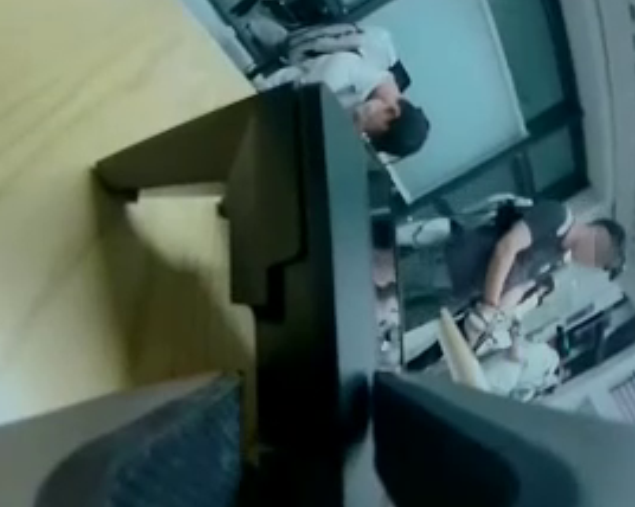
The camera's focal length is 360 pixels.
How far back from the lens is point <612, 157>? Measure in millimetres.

Roughly 2505mm.

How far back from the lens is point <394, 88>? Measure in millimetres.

Roughly 1201mm.

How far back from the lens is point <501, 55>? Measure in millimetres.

Roughly 2197mm.

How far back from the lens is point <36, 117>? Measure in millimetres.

Roughly 109mm.

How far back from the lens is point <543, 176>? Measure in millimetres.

Roughly 3007mm.

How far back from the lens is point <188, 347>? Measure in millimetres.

Roughly 139mm.

